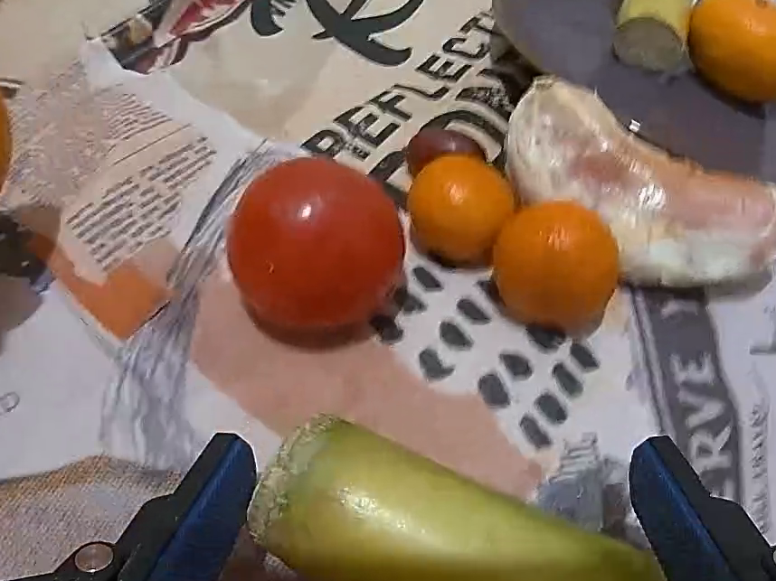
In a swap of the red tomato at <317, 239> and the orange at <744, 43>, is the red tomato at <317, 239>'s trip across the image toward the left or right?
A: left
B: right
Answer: B
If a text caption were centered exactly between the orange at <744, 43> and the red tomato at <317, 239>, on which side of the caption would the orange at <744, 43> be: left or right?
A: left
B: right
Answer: B
